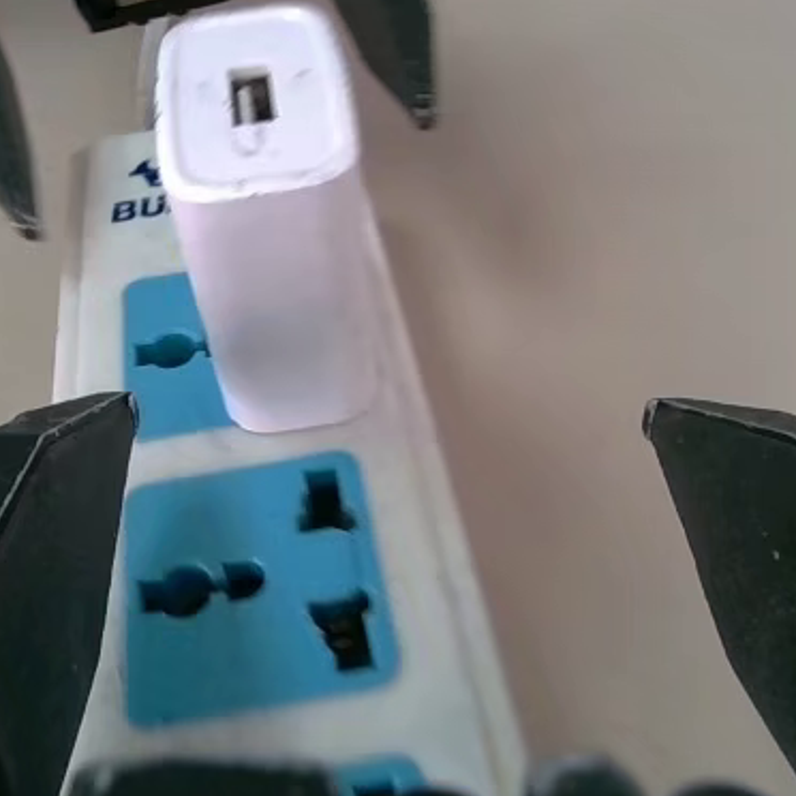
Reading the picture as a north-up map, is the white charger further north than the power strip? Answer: yes
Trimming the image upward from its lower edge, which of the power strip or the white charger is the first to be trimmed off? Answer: the power strip
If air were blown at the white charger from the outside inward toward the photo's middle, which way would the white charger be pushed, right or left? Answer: right
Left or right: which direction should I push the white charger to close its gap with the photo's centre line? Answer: right
